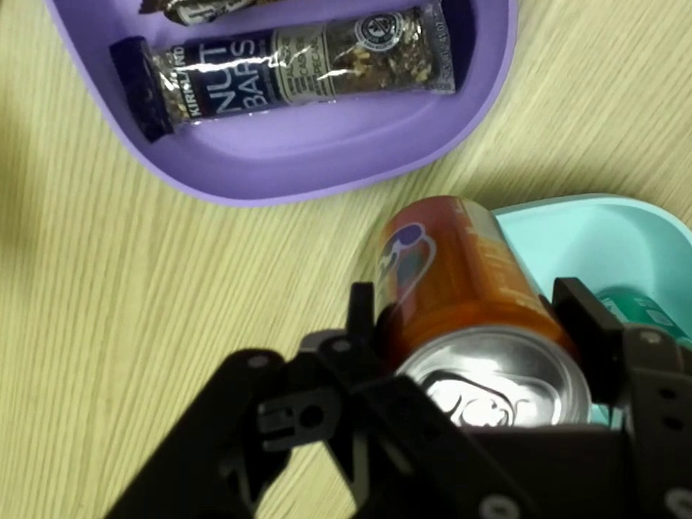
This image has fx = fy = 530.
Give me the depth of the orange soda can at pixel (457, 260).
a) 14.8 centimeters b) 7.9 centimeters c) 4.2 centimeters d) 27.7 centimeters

a

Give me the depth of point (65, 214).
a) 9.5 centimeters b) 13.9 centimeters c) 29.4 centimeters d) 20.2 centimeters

c

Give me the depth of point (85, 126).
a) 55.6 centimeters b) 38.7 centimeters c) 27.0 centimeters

c

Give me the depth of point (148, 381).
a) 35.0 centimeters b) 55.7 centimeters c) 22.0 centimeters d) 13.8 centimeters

a

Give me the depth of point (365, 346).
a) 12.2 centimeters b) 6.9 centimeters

a

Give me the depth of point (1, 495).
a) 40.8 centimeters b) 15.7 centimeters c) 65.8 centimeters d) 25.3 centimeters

a

